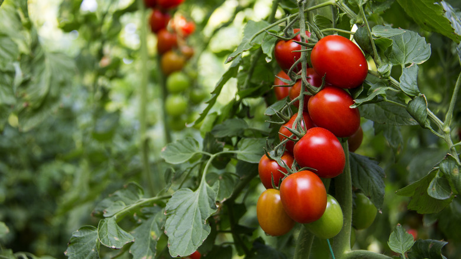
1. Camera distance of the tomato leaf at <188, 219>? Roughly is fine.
around 50 cm
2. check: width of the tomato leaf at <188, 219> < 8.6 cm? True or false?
true
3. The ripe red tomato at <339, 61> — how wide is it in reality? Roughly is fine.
around 4 cm
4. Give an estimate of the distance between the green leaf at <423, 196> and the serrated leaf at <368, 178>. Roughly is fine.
around 6 cm
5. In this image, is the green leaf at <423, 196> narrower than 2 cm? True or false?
false
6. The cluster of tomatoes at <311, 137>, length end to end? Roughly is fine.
around 17 cm
